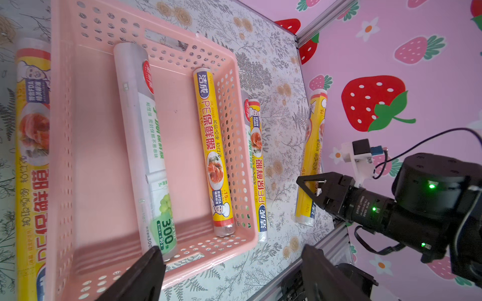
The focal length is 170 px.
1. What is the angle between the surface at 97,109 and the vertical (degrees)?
Approx. 89 deg.
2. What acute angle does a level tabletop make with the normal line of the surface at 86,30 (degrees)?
Approx. 0 deg.
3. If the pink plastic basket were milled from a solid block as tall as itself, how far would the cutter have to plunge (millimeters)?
Approx. 80 millimeters.
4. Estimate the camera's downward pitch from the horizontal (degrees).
Approx. 51 deg.
